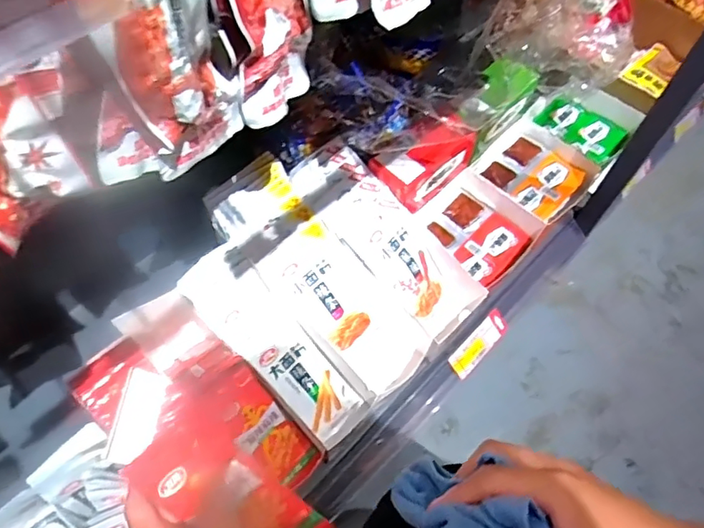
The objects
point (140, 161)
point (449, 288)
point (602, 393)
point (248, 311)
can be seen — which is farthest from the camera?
point (602, 393)

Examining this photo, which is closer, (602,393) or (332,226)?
(332,226)

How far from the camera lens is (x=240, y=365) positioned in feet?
1.87

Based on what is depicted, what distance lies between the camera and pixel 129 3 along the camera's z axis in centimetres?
28.3

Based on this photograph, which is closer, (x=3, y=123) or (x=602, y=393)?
(x=3, y=123)

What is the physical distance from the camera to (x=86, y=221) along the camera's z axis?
2.291ft

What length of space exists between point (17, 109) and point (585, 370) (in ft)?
2.58

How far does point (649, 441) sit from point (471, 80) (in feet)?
1.95

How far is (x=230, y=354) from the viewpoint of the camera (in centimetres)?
56.7

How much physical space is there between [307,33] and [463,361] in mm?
465

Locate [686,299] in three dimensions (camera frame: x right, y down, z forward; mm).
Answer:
(560, 59, 883)

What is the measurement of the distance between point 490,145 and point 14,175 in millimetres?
680

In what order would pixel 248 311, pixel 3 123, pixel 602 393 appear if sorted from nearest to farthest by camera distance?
pixel 3 123 < pixel 248 311 < pixel 602 393

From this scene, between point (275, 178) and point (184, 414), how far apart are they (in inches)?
11.07

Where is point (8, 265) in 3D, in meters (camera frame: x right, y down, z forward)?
(-0.426, 0.001, 0.666)

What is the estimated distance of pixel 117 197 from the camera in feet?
2.30

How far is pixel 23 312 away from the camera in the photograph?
2.241 feet

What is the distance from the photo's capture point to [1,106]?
0.29 metres

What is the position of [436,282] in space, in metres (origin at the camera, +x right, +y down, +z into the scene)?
(0.113, 0.024, 0.710)

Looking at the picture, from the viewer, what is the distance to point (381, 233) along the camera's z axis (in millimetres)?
662

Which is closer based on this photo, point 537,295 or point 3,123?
point 3,123

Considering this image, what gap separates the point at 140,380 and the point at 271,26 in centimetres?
36.0

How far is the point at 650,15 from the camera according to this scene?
999 millimetres
